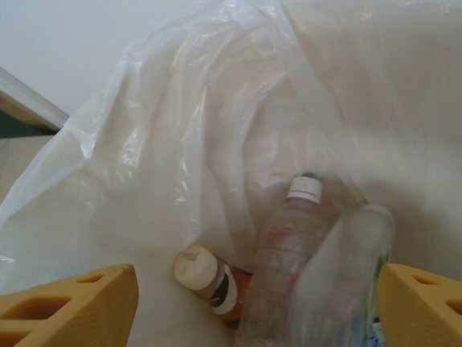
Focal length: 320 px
Question: Relative to where the hand is now, is the yellow cap at (195, 269) left or right?
Answer: Left.

Question: Is the brown-orange bottle at (218, 283) beyond where the jaws end up after a 0.27m advance along their pointing direction? (Y/N)
Answer: N.

Question: Please give the horizontal and the vertical move that line up the jaws with the brown-orange bottle at (218, 283). In meters, please.
Answer: Left: 0.032m, down: 0.132m.

